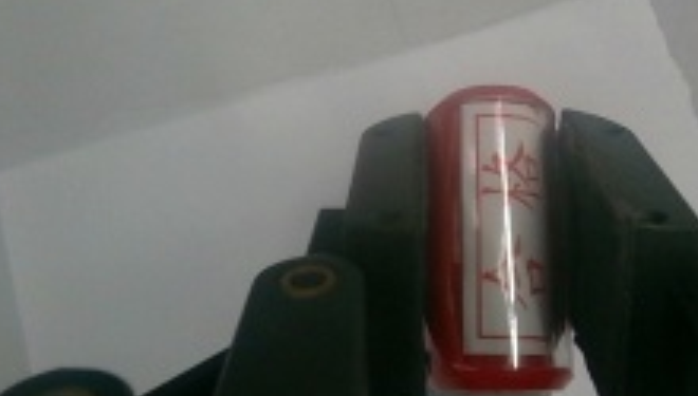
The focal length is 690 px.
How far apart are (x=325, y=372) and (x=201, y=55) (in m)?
0.111

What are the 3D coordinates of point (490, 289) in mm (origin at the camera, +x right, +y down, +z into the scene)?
(18, 12, 87)

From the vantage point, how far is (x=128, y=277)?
144 millimetres

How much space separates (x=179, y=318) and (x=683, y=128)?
112mm

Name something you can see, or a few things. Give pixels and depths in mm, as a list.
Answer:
- white paper sheet (172,213): 147 mm
- red cylindrical stamp (496,242): 89 mm

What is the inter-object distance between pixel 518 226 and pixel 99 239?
92 mm

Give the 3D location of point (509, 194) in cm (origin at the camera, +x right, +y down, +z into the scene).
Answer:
(2.1, 0.0, 9.0)

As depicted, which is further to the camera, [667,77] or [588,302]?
[667,77]

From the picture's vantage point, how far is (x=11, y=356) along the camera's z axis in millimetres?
142

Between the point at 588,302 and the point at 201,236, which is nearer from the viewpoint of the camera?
the point at 588,302

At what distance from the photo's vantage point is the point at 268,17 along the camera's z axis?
0.157m

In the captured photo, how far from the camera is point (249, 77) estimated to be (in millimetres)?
153

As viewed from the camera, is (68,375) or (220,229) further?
(220,229)

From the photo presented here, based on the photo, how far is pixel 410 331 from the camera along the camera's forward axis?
0.078 metres

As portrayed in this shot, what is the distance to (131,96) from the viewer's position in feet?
0.506

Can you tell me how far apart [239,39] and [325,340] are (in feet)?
0.349

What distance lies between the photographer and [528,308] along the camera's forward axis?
8.6 cm

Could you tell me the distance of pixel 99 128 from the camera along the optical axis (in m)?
0.153
